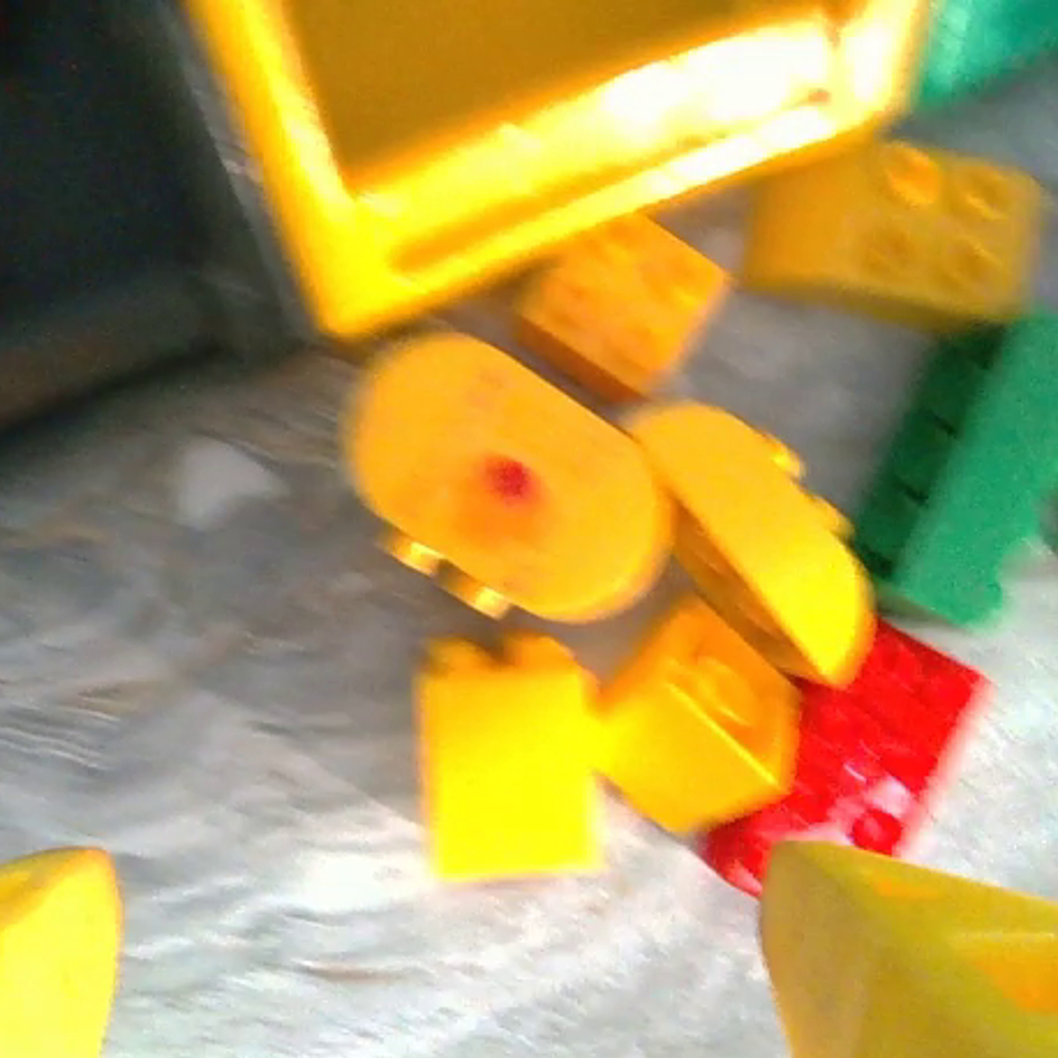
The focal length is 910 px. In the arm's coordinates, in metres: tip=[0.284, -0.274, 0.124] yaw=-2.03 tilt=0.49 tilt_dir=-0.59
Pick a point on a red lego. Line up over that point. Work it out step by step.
Red lego: at (876, 738)
Going straight down, the gripper lands at: (401, 732)
Offset right in the picture ≈ 0.097 m
Offset up in the picture ≈ 0.001 m
Picture right, in the arm's axes = (cos(yaw), sin(yaw)) = (cos(-2.03), sin(-2.03)) = (-0.443, -0.896)
Picture up, in the arm's axes = (-sin(yaw), cos(yaw)) = (0.896, -0.443)
Move = offset right * picture right + offset up * picture up = 0.097 * (-0.443, -0.896) + 0.001 * (0.896, -0.443) = (-0.042, -0.087) m
New position = tip + move = (0.284, -0.274) + (-0.042, -0.087) = (0.242, -0.361) m
Length of the move = sqrt((-0.042)^2 + (-0.087)^2) = 0.097 m
Lined up to begin with (within 0.02 m)? 0.097 >= 0.02, so no
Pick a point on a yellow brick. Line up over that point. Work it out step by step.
Yellow brick: at (902, 232)
Going straight down, the gripper lands at: (401, 732)
Offset right in the picture ≈ 0.102 m
Offset up in the picture ≈ 0.105 m
Picture right, in the arm's axes = (cos(yaw), sin(yaw)) = (cos(-2.03), sin(-2.03)) = (-0.443, -0.896)
Picture up, in the arm's axes = (-sin(yaw), cos(yaw)) = (0.896, -0.443)
Move = offset right * picture right + offset up * picture up = 0.102 * (-0.443, -0.896) + 0.105 * (0.896, -0.443) = (0.049, -0.138) m
New position = tip + move = (0.284, -0.274) + (0.049, -0.138) = (0.333, -0.412) m
Length of the move = sqrt(0.049^2 + (-0.138)^2) = 0.146 m
Lined up to begin with (within 0.02 m)? 0.146 >= 0.02, so no
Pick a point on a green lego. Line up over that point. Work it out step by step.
Green lego: at (1008, 398)
Going straight down, the gripper lands at: (401, 732)
Offset right in the picture ≈ 0.117 m
Offset up in the picture ≈ 0.069 m
Picture right, in the arm's axes = (cos(yaw), sin(yaw)) = (cos(-2.03), sin(-2.03)) = (-0.443, -0.896)
Picture up, in the arm's axes = (-sin(yaw), cos(yaw)) = (0.896, -0.443)
Move = offset right * picture right + offset up * picture up = 0.117 * (-0.443, -0.896) + 0.069 * (0.896, -0.443) = (0.010, -0.135) m
New position = tip + move = (0.284, -0.274) + (0.010, -0.135) = (0.294, -0.409) m
Length of the move = sqrt(0.010^2 + (-0.135)^2) = 0.135 m
Lined up to begin with (within 0.02 m)? 0.135 >= 0.02, so no
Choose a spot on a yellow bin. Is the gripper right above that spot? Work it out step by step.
Yellow bin: at (435, 139)
Going straight down, the gripper lands at: (401, 732)
Offset right in the picture ≈ 0.004 m
Offset up in the picture ≈ 0.108 m
Picture right, in the arm's axes = (cos(yaw), sin(yaw)) = (cos(-2.03), sin(-2.03)) = (-0.443, -0.896)
Picture up, in the arm's axes = (-sin(yaw), cos(yaw)) = (0.896, -0.443)
Move = offset right * picture right + offset up * picture up = 0.004 * (-0.443, -0.896) + 0.108 * (0.896, -0.443) = (0.095, -0.051) m
New position = tip + move = (0.284, -0.274) + (0.095, -0.051) = (0.379, -0.325) m
Length of the move = sqrt(0.095^2 + (-0.051)^2) = 0.108 m
Lined up (within 0.02 m)? 0.108 >= 0.02, so no
